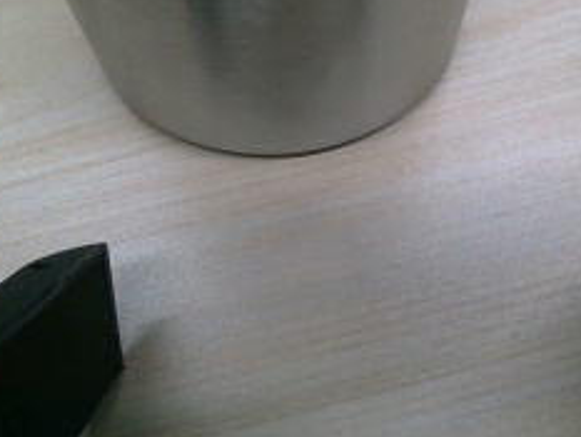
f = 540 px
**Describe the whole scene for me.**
A smooth, silvery metal container stands on a pale surface with a wood grain, and only its lower part is in view at the top. A black piece, probably a gripper finger, comes in at the lower left. The surface between them is empty.

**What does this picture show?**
It shows a close view of the bottom of a round metal container on a light wood-grain surface, with a dark gripper finger at the lower left.

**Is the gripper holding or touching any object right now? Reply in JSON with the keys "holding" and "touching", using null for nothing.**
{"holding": null, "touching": null}

**Tell me the distance between point (382, 196) and point (200, 388). Measure in inches.**
My estimate is 2.0 inches.

**Given point (138, 173) and point (223, 435), return the one closer to the camera.**
Point (223, 435) is the nearer one.

**depth of the cup seen at (265, 41)
Measure in inches.**
It's roughly 3.6 inches from the lens.

**What distance is there between the cup seen at (265, 41) and point (11, 98)? Measure in inches.**
I'd say 2.8 inches.

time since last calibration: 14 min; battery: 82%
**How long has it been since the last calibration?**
14 minutes

